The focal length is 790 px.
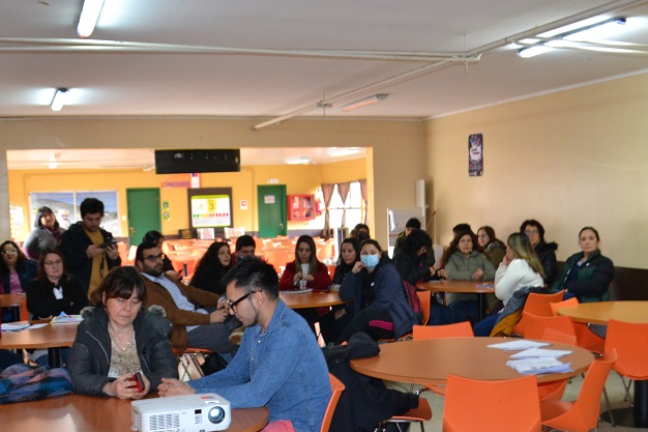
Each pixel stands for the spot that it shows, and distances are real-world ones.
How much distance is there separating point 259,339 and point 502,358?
55.0 inches

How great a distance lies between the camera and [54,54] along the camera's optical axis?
23.4ft

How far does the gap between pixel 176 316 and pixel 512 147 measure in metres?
6.58

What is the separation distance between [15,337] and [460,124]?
27.8 ft

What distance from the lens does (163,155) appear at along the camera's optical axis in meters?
12.0

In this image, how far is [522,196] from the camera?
425 inches

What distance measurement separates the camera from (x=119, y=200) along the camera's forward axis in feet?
68.0

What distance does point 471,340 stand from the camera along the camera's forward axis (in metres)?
4.62

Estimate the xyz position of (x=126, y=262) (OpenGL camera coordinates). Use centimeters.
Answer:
(-410, -98, -1646)

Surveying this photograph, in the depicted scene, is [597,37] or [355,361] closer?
[355,361]

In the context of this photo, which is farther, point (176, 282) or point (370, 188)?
point (370, 188)

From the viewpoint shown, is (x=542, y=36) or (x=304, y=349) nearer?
(x=304, y=349)

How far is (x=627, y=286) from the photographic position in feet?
29.2

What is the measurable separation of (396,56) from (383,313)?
244cm

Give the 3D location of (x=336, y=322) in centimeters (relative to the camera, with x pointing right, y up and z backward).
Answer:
(12, -103, -752)

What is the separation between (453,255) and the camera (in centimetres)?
914

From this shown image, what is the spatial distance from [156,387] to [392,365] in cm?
114

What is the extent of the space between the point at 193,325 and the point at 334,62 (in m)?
3.25

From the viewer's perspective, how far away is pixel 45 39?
19.2 ft

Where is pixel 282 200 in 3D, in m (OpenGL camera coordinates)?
(-1.14, 0.42, -21.62)

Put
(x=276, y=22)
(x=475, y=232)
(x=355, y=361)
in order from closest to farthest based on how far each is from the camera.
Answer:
(x=355, y=361) < (x=276, y=22) < (x=475, y=232)

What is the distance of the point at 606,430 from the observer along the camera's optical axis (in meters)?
5.44

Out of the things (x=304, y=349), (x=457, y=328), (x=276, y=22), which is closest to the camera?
(x=304, y=349)
